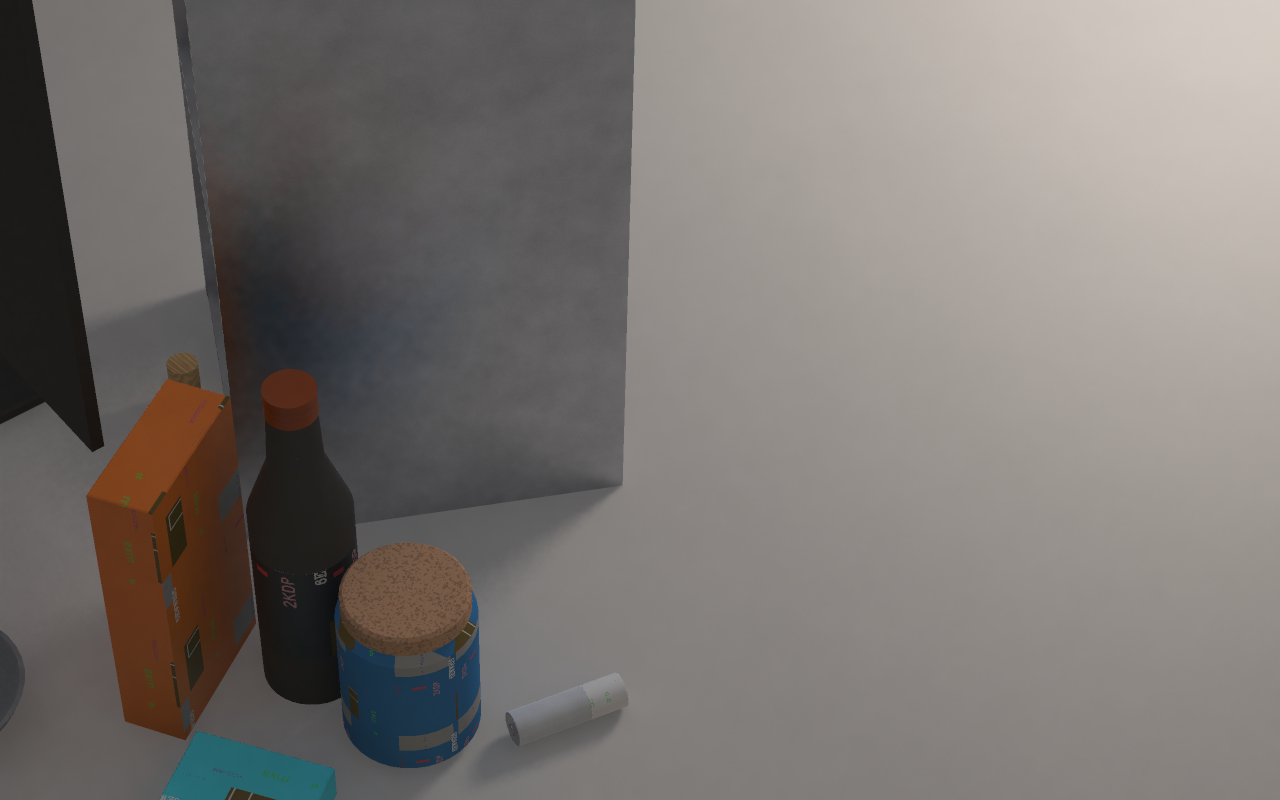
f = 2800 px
Prompt: Can you tell me whether the battery at <566, 709> or the spot at pixel <119, 7> is closer to the camera?
Response: battery at <566, 709>

Prompt: Estimate how far the spot at pixel <119, 7> lies from the battery at <566, 709> in the physical scene. (Unit: centimetres) A rough figure will do. Digits only.
Response: 77

Prompt: Work out how far the box at <173, 557> is from the bottle at <298, 543>. (Unit: centimetres) A rough figure will do. Digits only.
Response: 7

Prompt: need distance the spot at pixel <278, 556> to the jar at <408, 655>
(Unit: centimetres) A rough figure will do. Digits only.
Response: 9

Prompt: Estimate depth: the bottle at <298, 543>. (Unit: centimetres) A rough figure will do. Digits only.
Response: 154

Prompt: The jar at <408, 655> is less than 80 cm from camera, true? (Y/N)
Response: N

Prompt: What's the depth of the box at <173, 557> in this frame in centimetres? A rough figure will do. Digits only.
Response: 152

